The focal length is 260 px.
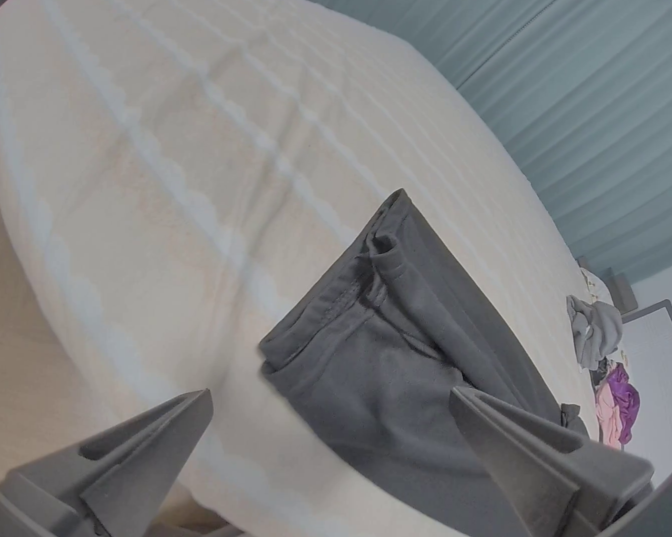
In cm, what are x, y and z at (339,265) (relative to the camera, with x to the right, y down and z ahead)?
(0.2, -0.2, 17.4)

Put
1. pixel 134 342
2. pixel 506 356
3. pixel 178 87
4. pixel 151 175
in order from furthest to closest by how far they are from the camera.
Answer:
pixel 506 356
pixel 178 87
pixel 151 175
pixel 134 342

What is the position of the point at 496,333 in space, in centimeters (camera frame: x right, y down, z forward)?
(16.8, 6.8, 24.2)

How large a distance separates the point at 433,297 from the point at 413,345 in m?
0.04

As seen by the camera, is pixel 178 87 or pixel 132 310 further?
pixel 178 87

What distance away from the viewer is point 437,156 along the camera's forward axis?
369mm

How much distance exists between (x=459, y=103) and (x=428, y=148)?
672 millimetres

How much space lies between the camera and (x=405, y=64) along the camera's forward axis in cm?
60.7

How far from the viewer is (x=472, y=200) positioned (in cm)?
37.7

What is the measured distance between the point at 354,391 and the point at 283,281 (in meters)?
0.07

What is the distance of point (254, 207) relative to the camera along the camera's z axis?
0.15 metres

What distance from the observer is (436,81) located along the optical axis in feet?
2.46

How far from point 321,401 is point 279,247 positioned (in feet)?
0.30

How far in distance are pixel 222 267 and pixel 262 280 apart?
0.076ft

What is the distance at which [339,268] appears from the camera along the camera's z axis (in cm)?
17.3

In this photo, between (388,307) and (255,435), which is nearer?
(255,435)

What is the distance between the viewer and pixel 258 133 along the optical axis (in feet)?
0.60

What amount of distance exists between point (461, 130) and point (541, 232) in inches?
16.23

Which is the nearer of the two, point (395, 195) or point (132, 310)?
point (132, 310)

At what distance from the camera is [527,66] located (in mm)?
965

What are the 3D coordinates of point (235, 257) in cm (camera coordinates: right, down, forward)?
(-5.5, -0.6, 13.6)

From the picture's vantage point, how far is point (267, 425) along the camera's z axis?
11.2 centimetres

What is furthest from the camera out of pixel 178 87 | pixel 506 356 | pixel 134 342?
pixel 506 356
